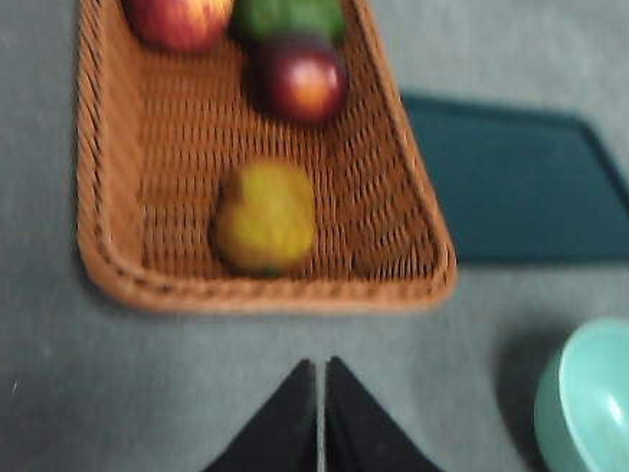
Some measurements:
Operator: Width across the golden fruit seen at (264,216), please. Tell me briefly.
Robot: Just about 5.3 cm.
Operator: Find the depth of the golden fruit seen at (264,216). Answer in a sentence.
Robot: I'd say 33.8 cm.
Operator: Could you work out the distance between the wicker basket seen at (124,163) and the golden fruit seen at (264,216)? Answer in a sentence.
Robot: They're about 8.2 cm apart.
